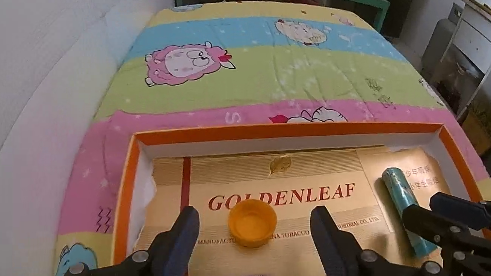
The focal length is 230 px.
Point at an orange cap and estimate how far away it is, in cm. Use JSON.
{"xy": [251, 219], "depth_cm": 14.3}
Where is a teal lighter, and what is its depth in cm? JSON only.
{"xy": [397, 186], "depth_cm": 16.3}
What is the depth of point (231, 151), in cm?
18.2
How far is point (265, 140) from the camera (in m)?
0.18
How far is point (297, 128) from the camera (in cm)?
17.4
